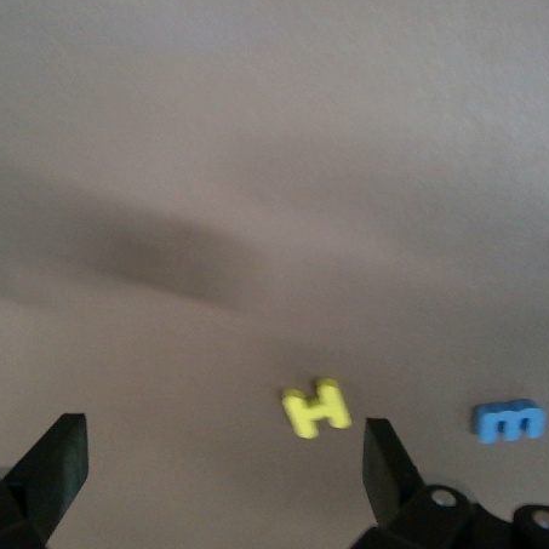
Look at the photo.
What's the depth of the blue letter in this frame? No need to be exact. Don't use digits.
eleven inches
